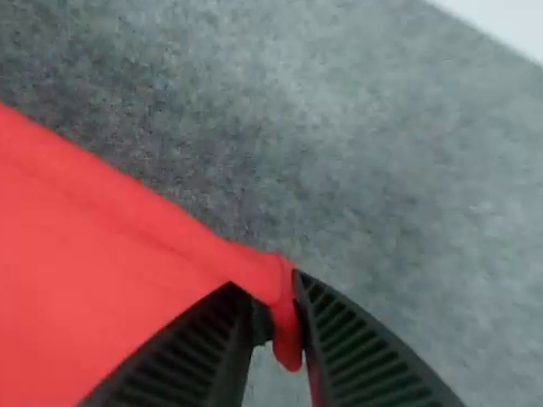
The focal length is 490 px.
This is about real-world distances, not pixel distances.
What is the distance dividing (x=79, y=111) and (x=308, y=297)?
0.669 ft

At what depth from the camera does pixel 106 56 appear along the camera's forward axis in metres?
0.280

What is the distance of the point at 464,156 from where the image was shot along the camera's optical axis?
34.1cm

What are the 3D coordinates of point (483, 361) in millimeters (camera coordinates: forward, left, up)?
(321, -139, -104)

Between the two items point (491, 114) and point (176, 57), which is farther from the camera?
point (491, 114)

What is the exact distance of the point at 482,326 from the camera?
32.4 centimetres

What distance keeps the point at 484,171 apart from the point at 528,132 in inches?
2.21

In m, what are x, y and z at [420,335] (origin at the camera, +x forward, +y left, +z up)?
(0.310, -0.094, -0.083)

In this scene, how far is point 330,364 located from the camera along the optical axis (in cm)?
9.3

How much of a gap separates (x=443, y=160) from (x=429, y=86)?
5.5cm

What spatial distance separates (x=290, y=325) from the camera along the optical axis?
121 mm

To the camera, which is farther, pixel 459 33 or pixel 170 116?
pixel 459 33

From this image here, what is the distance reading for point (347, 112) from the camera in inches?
12.56

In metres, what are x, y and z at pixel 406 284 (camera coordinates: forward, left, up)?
(0.312, -0.086, -0.052)

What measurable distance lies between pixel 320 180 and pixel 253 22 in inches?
4.25

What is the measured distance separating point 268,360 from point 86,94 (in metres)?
0.175

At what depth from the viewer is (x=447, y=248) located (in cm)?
32.5

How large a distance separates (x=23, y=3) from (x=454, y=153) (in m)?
0.278

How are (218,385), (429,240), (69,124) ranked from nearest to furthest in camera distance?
1. (218,385)
2. (69,124)
3. (429,240)

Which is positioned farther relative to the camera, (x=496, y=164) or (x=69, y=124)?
(x=496, y=164)

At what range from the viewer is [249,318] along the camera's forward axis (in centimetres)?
11.9

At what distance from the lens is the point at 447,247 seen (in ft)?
1.066

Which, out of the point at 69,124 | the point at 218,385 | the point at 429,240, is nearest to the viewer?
the point at 218,385
